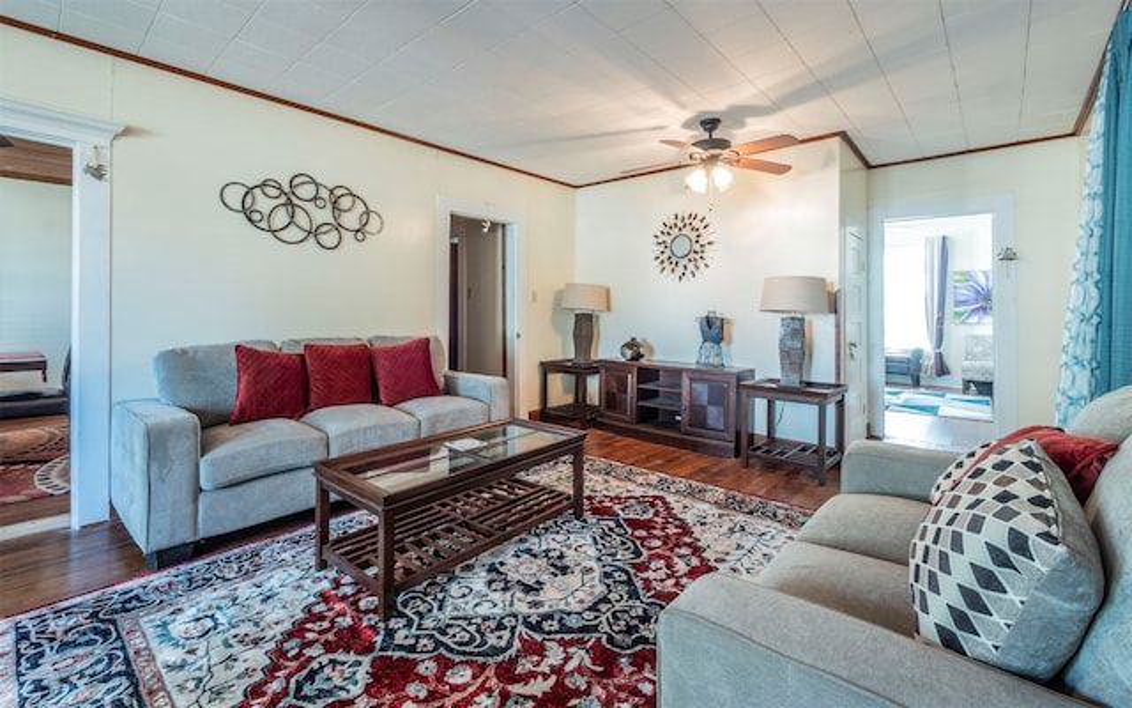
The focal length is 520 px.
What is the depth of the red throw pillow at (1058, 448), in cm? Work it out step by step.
Endpoints: (965, 473), (1117, 444)
Real span ≈ 34.4 cm
Apparent span = √((1117 - 965)² + (473 - 444)²) = 155 px
Distance from the camera = focal length · real span / apparent span = 520 · 34.4 / 155 = 115.4 cm
